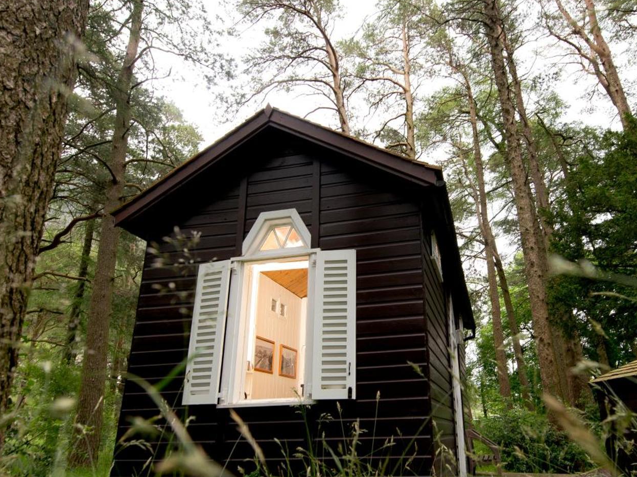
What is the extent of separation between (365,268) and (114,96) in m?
7.28

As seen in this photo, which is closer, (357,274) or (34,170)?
(34,170)

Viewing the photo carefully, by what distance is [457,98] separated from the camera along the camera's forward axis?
618 inches

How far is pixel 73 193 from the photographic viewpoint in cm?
1149

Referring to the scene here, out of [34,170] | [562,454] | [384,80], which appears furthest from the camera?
[384,80]

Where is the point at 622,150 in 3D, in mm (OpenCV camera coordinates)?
(6730, -1938, 10864)

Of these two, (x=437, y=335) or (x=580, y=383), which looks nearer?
(x=437, y=335)

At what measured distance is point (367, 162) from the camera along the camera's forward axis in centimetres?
578

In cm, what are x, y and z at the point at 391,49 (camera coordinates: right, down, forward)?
(227, -584, 1563)

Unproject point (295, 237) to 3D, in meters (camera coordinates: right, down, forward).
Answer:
(-0.28, -0.01, 6.29)

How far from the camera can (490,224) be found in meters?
17.5

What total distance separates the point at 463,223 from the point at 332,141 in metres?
12.9

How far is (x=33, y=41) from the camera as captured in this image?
231cm

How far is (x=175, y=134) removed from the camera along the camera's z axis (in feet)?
49.3

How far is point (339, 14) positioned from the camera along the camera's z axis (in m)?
14.3

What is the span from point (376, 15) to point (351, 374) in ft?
35.0

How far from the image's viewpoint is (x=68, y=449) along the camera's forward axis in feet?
3.52

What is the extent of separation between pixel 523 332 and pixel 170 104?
1205cm

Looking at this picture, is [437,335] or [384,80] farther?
[384,80]

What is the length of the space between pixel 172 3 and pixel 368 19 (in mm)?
4911

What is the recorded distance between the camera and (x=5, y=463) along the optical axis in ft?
4.45

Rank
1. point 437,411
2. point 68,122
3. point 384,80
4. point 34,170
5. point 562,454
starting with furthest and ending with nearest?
1. point 384,80
2. point 68,122
3. point 562,454
4. point 437,411
5. point 34,170

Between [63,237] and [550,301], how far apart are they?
1130 cm
